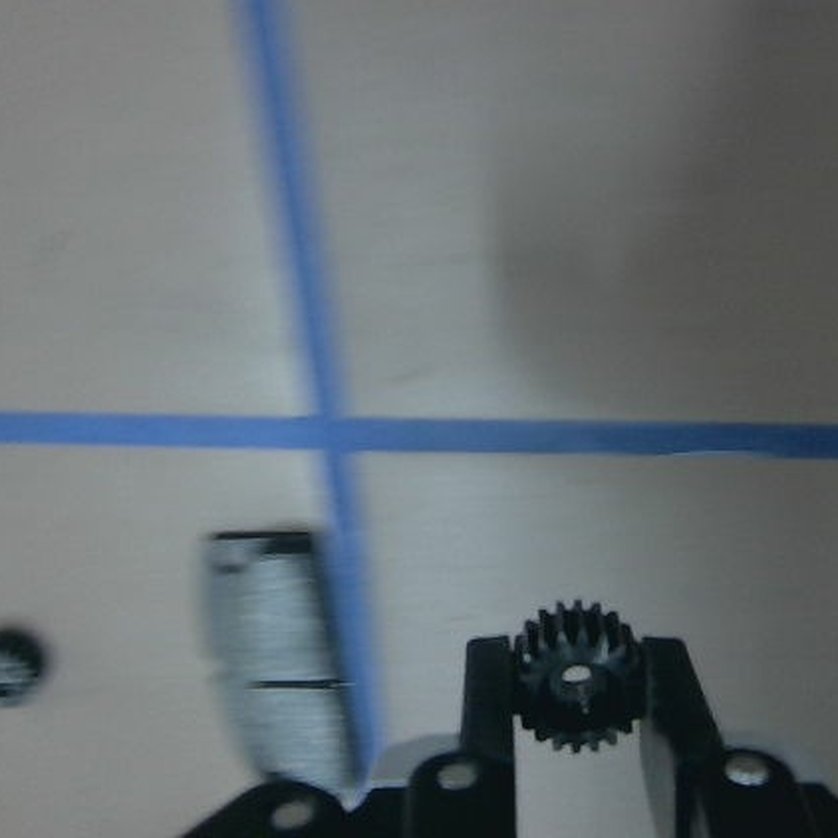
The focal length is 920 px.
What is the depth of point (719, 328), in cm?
24.0
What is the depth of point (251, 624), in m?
0.270
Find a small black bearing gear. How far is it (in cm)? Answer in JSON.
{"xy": [580, 658], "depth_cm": 14.6}
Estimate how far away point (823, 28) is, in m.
0.216
